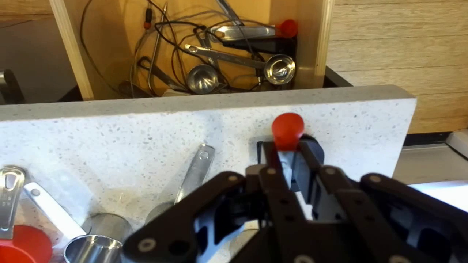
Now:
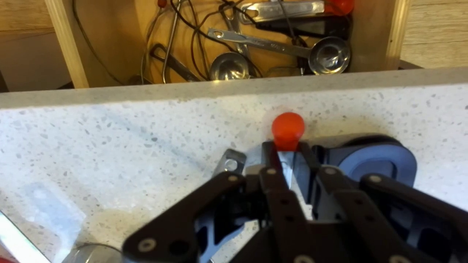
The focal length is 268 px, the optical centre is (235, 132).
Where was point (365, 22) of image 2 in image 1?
[304, 46]
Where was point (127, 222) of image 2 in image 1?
[129, 196]
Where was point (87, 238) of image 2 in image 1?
[99, 209]
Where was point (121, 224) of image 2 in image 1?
[125, 198]
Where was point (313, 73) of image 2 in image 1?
[267, 81]
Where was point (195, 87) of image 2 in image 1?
[178, 101]
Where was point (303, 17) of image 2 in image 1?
[259, 38]
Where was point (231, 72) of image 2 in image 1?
[204, 79]
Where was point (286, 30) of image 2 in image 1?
[246, 48]
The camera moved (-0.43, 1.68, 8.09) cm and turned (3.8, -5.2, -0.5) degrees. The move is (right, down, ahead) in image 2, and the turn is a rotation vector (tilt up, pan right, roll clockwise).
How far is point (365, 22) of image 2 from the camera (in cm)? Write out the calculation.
In image 1: (304, 46)
Lens distortion: small
Without the rotation = (304, 46) rotated by (-3.8, 5.2, 0.5) degrees = (330, 64)
Disparity in y = 64 - 22 = 42 px
Pixels from centre = 64 - 132 = -68 px
Depth = (focal length × move down - pixels from centre × move ahead) / disparity = (268 × 1.68 - (-68) × 8.09) / 42 = (450.24 - (-550.12)) / 42 = 1000.36 / 42 = 23.8 cm
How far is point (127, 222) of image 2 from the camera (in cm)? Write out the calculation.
In image 1: (129, 196)
Lens distortion: small
Without the rotation = (129, 196) rotated by (-3.8, 5.2, 0.5) degrees = (154, 212)
Disparity in x = 154 - 127 = 27 px
Pixels from centre = 154 - 235 = -81 px
Depth = (focal length × move right - pixels from centre × move ahead) / disparity = (268 × (-0.43) - (-81) × 8.09) / 27 = (-115.24 - (-655.29)) / 27 = 540.05 / 27 = 20.0 cm
